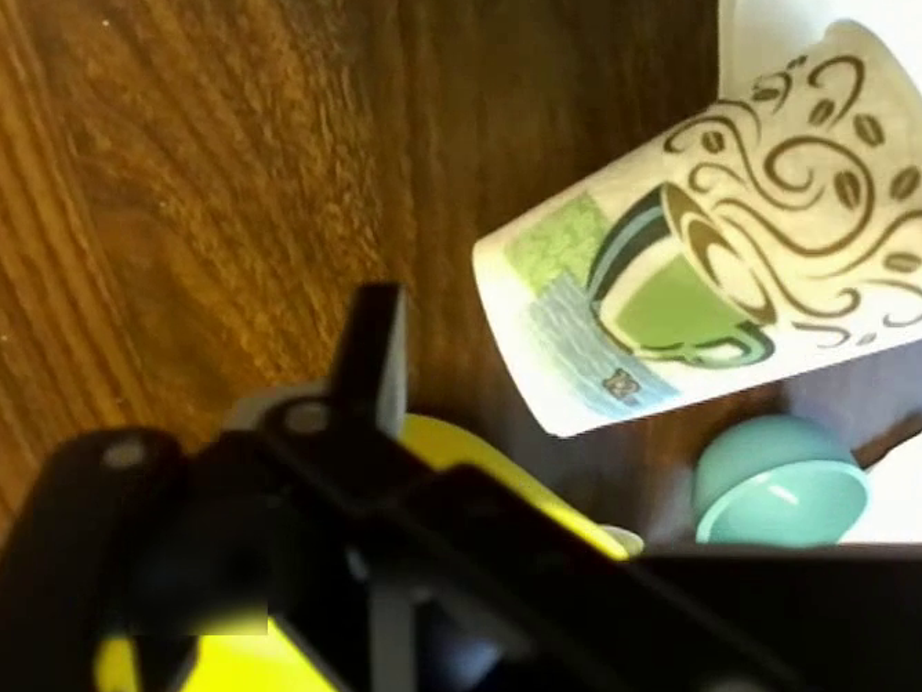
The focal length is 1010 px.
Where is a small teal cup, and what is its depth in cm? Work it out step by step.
Position in the image: (779, 474)
Edges: (694, 480), (866, 480)
Size in pixels = 866 - 694 = 172 px
Actual size ≈ 5.6 cm
Distance = focal length × actual size / size in pixels = 1010 × 5.6 / 172 = 32.9 cm
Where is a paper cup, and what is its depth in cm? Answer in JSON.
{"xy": [766, 249], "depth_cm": 20.5}
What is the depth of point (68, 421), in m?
0.30
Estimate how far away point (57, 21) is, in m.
0.24
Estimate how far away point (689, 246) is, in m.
0.21
